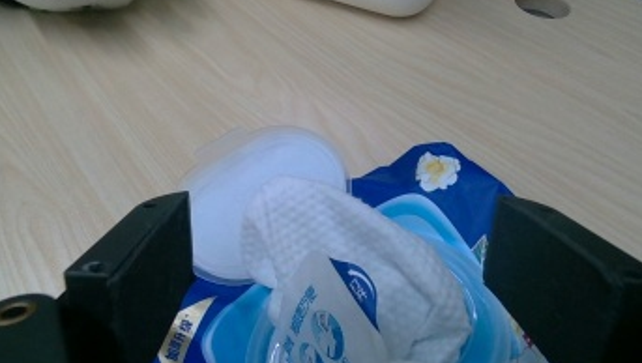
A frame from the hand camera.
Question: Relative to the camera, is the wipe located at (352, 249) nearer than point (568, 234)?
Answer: no

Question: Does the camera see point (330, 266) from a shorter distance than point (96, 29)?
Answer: yes

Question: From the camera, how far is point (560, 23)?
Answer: around 0.371 metres

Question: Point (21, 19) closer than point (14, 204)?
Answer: no

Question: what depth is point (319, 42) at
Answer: around 0.337 metres

